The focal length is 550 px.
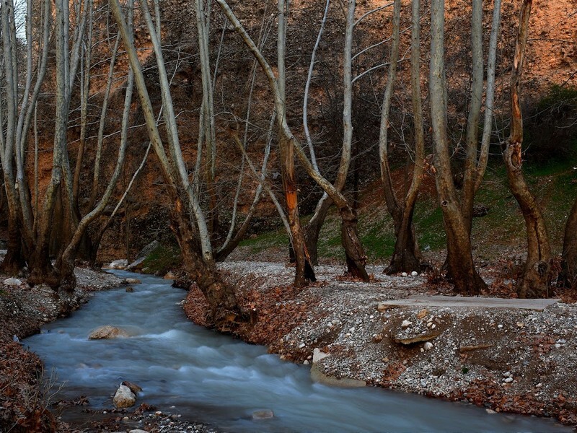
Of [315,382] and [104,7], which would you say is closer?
[315,382]

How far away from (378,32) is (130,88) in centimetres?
1936

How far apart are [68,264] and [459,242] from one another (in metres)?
9.55

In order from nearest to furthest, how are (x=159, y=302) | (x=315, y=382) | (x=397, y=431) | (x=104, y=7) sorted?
(x=397, y=431) → (x=315, y=382) → (x=159, y=302) → (x=104, y=7)

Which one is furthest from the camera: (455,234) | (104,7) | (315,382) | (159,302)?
(104,7)

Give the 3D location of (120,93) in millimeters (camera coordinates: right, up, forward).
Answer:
(-9431, 6912, 30725)

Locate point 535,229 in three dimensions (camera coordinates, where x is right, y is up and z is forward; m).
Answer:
(4.21, -0.23, 9.47)

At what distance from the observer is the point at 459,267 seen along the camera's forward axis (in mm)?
10095

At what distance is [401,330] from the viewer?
8191 millimetres

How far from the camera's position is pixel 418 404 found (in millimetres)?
6971

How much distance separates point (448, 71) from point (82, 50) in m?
16.3

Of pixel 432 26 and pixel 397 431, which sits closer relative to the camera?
pixel 397 431

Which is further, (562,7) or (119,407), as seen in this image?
(562,7)

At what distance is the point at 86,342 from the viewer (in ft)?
33.9

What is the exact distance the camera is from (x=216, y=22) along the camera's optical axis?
97.6 feet

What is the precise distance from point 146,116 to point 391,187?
6596 mm

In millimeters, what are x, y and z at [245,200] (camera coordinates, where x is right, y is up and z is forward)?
(-2286, 862, 29179)

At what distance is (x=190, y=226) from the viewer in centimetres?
1103

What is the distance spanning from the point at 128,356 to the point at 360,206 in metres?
18.9

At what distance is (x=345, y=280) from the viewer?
1262cm

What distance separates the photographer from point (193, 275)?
35.8 feet

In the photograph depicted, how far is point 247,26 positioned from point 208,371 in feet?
82.6

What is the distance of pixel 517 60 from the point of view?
29.8ft
